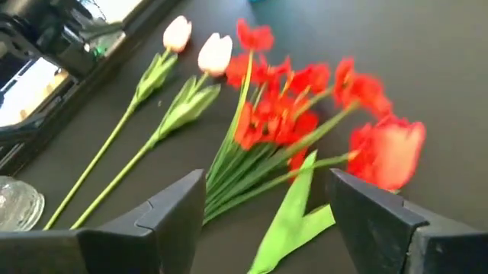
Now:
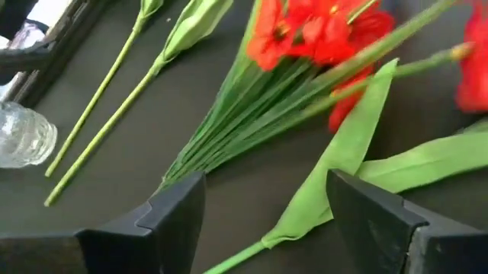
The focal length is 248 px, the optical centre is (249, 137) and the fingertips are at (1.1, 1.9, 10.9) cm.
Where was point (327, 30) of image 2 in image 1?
[281, 126]
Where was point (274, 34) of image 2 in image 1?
[251, 126]
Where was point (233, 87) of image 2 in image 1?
[223, 160]
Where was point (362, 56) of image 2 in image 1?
[302, 142]
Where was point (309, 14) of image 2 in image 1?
[271, 113]
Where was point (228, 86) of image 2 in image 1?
[220, 159]
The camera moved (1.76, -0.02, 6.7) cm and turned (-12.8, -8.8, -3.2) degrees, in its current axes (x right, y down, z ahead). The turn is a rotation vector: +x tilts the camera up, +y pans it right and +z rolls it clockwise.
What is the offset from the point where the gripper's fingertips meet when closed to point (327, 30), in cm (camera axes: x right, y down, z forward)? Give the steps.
In image 1: (281, 126)
Lens distortion: small
Without the rotation = (281, 126) rotated by (12.8, 8.8, 3.2) degrees = (325, 71)
Parallax in y = 71 - 30 = 41 px
Pixels from centre = 71 - 137 = -66 px
Depth = (focal length * move down - pixels from centre * move ahead) / parallax = (248 * (-0.02) - (-66) * 6.7) / 41 = (-4.96 - (-442.2)) / 41 = 437.24 / 41 = 10.7 cm
Right of the camera = (x - centre x) * depth / focal length = (327 - 249) * 10.7 / 248 = 3.4 cm
Down from the camera = (y - centre y) * depth / focal length = (30 - 137) * 10.7 / 248 = -4.6 cm
From the fingertips = (right, down, depth) - fingertips = (3.4, -4.6, 10.7) - (1.1, 1.9, 10.9) = (2.3, -6.5, -0.2) cm
Between the fingers? no
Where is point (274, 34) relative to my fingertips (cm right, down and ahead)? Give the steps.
In image 1: (251, 126)
Lens distortion: small
Without the rotation = (251, 126) rotated by (12.8, 8.8, 3.2) degrees = (293, 70)
Parallax in y = 70 - 34 = 36 px
Pixels from centre = 70 - 137 = -67 px
Depth = (focal length * move down - pixels from centre * move ahead) / parallax = (248 * (-0.02) - (-67) * 6.7) / 36 = (-4.96 - (-448.9)) / 36 = 443.94 / 36 = 12.3 cm
Right of the camera = (x - centre x) * depth / focal length = (274 - 249) * 12.3 / 248 = 1.2 cm
Down from the camera = (y - centre y) * depth / focal length = (34 - 137) * 12.3 / 248 = -5.1 cm
From the fingertips = (right, down, depth) - fingertips = (1.2, -5.1, 12.3) - (1.1, 1.9, 10.9) = (0.1, -7.0, 1.4) cm
Between the fingers? no
